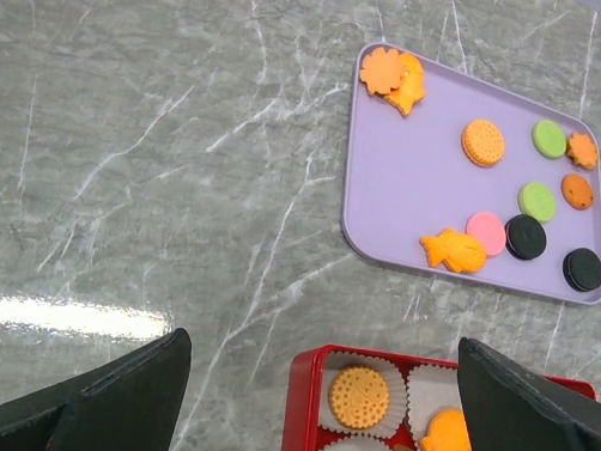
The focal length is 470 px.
gripper opening for the orange fish-shaped cookie at (460, 251) ... 3.7 centimeters
distant one of the red box at (307, 437), the purple tray at (412, 184) ... the purple tray
the orange fish-shaped cookie at (460, 251) measured length ... 5.6 centimeters
the red box at (307, 437) → the purple tray at (412, 184) length ... 25.3 centimeters
the orange fish-shaped cookie at (460, 251) distance to camera ... 42.3 centimeters
